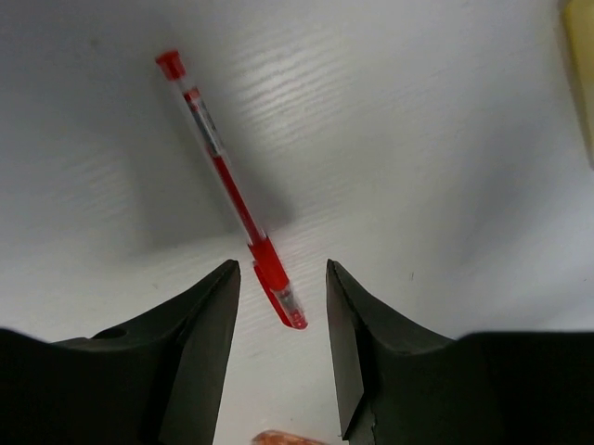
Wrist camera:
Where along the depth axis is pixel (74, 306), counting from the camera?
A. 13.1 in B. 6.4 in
B

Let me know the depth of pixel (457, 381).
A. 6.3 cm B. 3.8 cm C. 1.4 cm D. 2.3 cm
B

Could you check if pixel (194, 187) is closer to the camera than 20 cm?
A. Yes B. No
A

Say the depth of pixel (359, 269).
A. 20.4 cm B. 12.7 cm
A

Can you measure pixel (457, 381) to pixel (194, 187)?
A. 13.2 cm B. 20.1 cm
A

